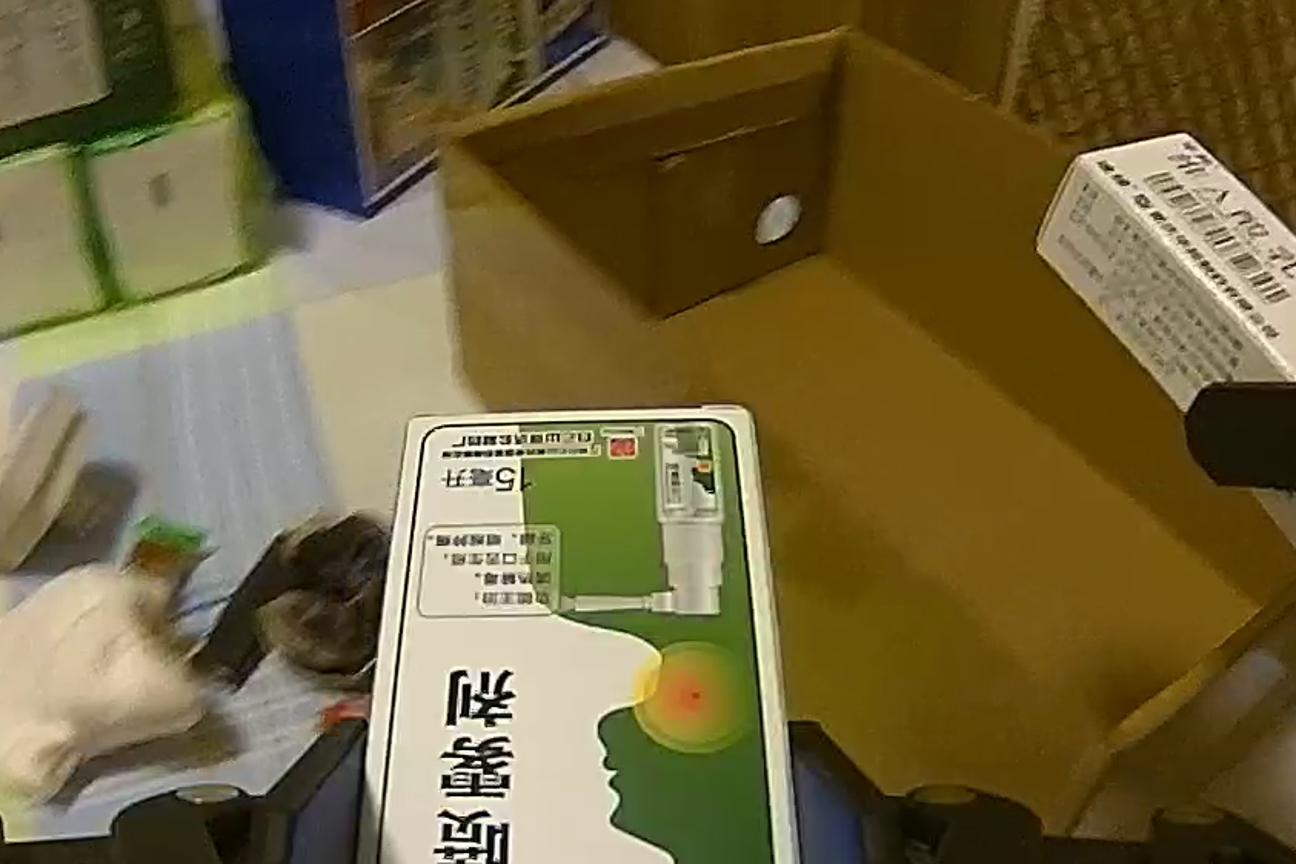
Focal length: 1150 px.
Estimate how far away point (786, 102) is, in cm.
50.8
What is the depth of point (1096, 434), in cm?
46.6
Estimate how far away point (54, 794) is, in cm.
35.6
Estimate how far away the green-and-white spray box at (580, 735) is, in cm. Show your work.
Physical size: about 5.3 cm
Edges: (369, 734), (786, 736)
Size in the image = sqrt((786 - 369)^2 + (736 - 734)^2) = 417 px
Depth = focal length * physical size / size in the image = 1150 * 5.3 / 417 = 14.6 cm
